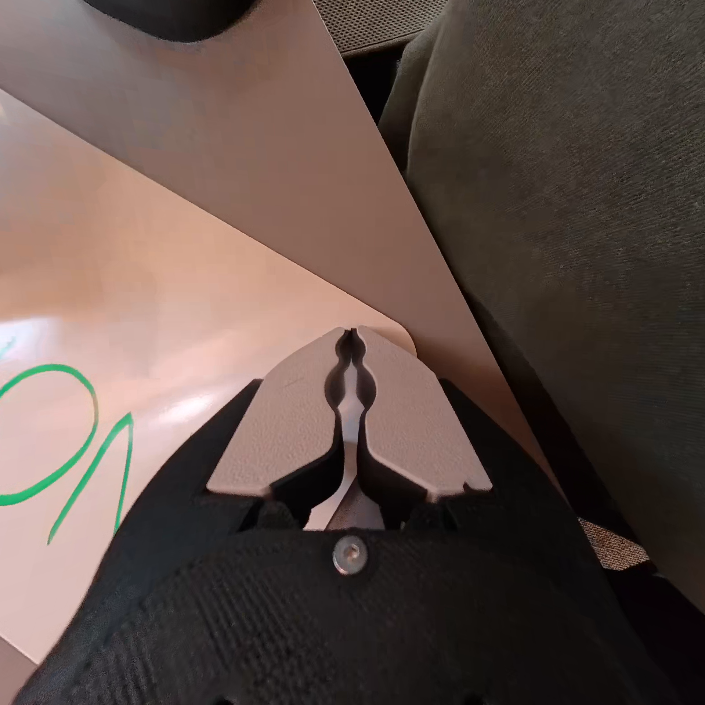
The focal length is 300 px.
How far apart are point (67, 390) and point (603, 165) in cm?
24.5

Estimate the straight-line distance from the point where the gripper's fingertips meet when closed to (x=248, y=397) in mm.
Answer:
68

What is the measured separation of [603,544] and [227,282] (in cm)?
23.5

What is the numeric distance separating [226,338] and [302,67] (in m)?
0.15

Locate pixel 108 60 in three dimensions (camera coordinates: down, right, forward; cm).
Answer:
(-16.3, -13.7, 16.6)

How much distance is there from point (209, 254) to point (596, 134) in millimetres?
164

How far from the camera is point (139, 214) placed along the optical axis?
158mm

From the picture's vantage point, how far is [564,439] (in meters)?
0.14

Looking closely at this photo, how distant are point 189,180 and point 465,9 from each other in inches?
5.71

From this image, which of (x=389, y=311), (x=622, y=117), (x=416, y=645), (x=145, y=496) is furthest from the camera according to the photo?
(x=389, y=311)

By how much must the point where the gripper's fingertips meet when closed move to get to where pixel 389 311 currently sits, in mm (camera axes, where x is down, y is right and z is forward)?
(-12, 19, 5)

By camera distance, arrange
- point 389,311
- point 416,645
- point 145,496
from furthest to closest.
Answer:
point 389,311 → point 145,496 → point 416,645

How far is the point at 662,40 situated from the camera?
2.91 inches

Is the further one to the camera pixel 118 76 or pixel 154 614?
pixel 118 76

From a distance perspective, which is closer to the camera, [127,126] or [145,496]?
[145,496]

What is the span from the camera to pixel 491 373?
5.70 inches

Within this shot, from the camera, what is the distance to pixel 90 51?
0.17 m

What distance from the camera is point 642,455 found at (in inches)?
4.10

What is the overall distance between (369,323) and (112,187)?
0.16m

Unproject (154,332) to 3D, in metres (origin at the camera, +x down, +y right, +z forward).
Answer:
(-0.010, -0.103, 0.153)

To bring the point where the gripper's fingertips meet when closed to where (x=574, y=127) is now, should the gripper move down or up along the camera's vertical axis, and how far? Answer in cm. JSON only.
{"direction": "up", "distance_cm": 6.3}

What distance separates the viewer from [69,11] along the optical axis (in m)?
0.17

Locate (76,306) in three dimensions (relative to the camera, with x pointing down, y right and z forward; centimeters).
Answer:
(-2.4, -14.6, 15.6)

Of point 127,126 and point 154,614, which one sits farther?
point 127,126

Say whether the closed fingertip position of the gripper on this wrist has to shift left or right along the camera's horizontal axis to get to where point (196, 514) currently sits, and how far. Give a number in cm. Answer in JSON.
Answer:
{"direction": "left", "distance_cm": 3.1}

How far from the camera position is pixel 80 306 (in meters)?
0.16

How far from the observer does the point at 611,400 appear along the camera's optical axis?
10.7 cm
